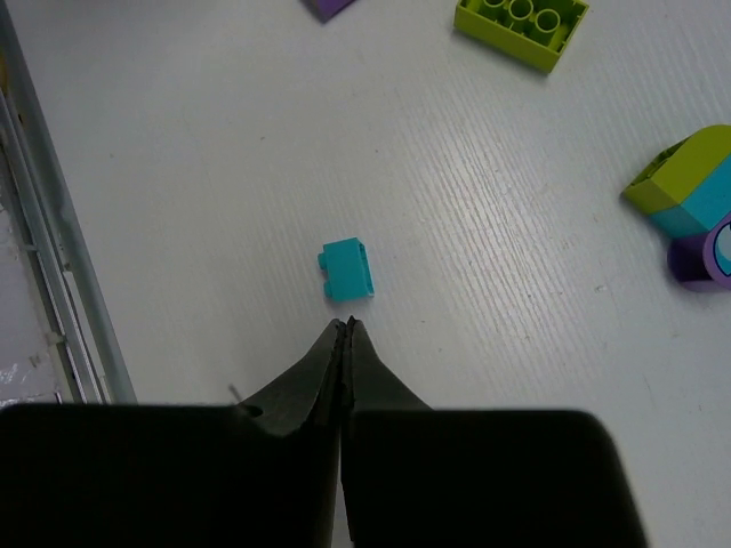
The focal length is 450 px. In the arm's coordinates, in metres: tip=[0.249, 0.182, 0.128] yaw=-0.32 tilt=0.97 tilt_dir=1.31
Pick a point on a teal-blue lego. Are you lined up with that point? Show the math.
Teal-blue lego: pixel (344, 259)
Spot straight below the gripper: (373, 324)
Offset right in the image ≈ -0.014 m
Offset up in the image ≈ 0.034 m
Image right, in the arm's axes = (cos(yaw), sin(yaw)) = (cos(-0.32), sin(-0.32)) = (0.949, -0.315)
Image up, in the arm's axes = (-sin(yaw), cos(yaw)) = (0.315, 0.949)
Move = offset right × image right + offset up × image up = -0.014 × (0.949, -0.315) + 0.034 × (0.315, 0.949) = (-0.003, 0.037) m
New position = tip + move = (0.249, 0.182) + (-0.003, 0.037) = (0.246, 0.219) m
Length of the move = √((-0.003)² + 0.037²) = 0.037 m
Lined up (within 0.02 m)? 0.037 ≥ 0.02, so no
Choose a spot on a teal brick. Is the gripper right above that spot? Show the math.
Teal brick: pixel (674, 222)
Spot straight below the gripper: (373, 324)
Offset right in the image ≈ 0.160 m
Offset up in the image ≈ 0.055 m
Image right, in the arm's axes = (cos(yaw), sin(yaw)) = (cos(-0.32), sin(-0.32)) = (0.949, -0.315)
Image up, in the arm's axes = (-sin(yaw), cos(yaw)) = (0.315, 0.949)
Move = offset right × image right + offset up × image up = 0.160 × (0.949, -0.315) + 0.055 × (0.315, 0.949) = (0.169, 0.002) m
New position = tip + move = (0.249, 0.182) + (0.169, 0.002) = (0.418, 0.184) m
Length of the move = √(0.169² + 0.002²) = 0.169 m
Lined up (within 0.02 m)? 0.169 ≥ 0.02, so no
